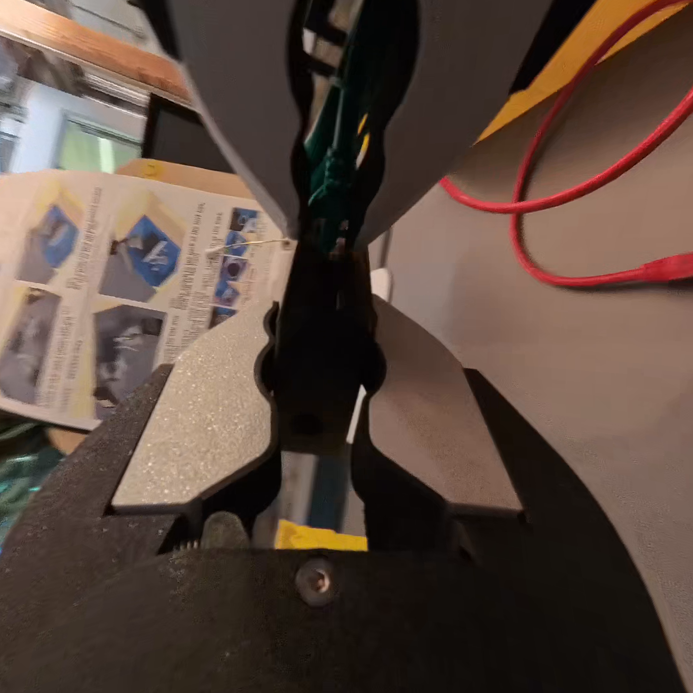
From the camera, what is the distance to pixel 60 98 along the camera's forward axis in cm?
315.8

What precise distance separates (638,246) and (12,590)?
282 mm

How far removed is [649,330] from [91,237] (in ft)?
1.628

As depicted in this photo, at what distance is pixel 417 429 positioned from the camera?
0.079 m

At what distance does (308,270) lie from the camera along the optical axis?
4.23 inches

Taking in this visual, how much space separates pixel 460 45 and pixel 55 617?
0.364 feet

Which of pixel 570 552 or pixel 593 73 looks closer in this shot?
pixel 570 552

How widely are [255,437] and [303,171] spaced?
6.7cm

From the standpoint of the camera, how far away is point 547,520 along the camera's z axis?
6.6 cm

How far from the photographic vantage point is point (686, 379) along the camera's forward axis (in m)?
0.188

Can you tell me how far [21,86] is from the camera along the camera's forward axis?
298.8cm

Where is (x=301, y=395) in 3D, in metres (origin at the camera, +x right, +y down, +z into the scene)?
(-0.013, 0.013, 0.101)

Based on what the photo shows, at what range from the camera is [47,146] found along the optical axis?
313.3cm

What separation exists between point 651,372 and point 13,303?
1.914ft

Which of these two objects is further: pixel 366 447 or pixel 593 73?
pixel 593 73

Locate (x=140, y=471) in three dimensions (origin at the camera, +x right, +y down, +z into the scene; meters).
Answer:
(-0.038, 0.023, 0.066)

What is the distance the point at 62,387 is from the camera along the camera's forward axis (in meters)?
0.379

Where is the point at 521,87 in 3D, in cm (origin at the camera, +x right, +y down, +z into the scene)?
(3.5, -5.2, 7.3)

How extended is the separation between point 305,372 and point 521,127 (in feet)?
1.062

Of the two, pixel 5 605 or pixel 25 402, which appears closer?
pixel 5 605

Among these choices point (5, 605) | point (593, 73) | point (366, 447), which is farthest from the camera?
point (593, 73)

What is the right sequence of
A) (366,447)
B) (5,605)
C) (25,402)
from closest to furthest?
(5,605) → (366,447) → (25,402)

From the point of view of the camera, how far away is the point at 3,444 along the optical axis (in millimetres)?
4672
